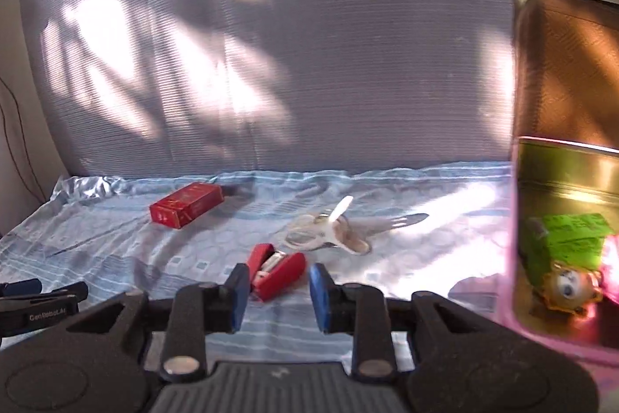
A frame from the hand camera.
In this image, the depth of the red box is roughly 39.6 cm.
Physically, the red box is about 9.8 cm in length.
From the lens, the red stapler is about 27.4 cm away.
